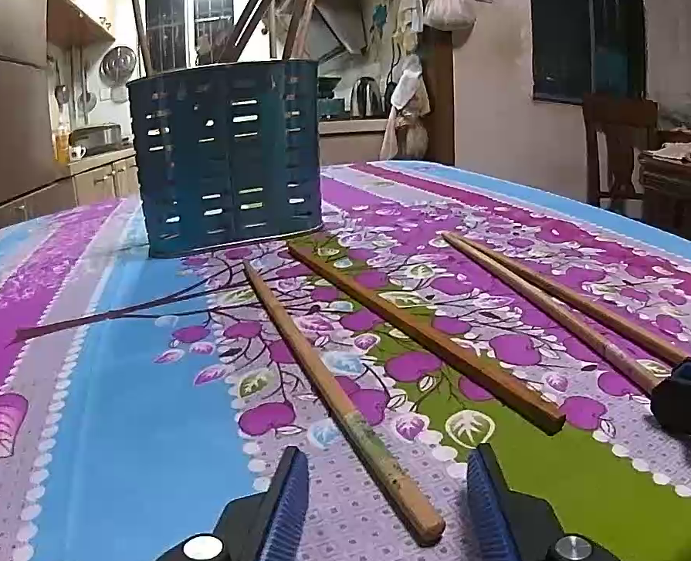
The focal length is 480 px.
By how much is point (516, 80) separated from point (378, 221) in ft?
5.034

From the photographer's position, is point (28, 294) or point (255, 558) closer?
point (255, 558)

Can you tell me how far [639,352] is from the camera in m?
0.180

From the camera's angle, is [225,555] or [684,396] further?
[684,396]

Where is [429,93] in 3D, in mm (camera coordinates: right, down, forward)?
(291, -682, 1616)

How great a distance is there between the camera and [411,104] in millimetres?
1616

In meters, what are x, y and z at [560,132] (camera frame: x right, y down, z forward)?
(0.860, -0.629, 1.749)

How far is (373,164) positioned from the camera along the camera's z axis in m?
0.804

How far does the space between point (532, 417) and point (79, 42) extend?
365.7cm

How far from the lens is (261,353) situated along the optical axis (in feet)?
0.660

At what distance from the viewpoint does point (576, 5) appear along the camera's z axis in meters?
1.663

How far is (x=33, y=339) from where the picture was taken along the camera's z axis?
233mm

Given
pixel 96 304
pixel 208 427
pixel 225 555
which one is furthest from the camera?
pixel 96 304

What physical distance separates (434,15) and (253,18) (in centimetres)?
136.6

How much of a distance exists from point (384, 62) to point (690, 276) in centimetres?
205.3

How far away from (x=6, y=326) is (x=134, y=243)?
0.557ft

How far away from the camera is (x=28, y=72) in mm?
971

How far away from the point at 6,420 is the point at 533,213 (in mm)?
441

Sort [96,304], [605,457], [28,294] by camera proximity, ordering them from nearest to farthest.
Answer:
[605,457] < [96,304] < [28,294]

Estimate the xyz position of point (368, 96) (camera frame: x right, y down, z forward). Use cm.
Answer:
(9.3, -84.4, 206.8)

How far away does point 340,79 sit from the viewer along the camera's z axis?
2.321 m

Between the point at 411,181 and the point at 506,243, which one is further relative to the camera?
the point at 411,181

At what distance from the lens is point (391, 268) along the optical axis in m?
0.295
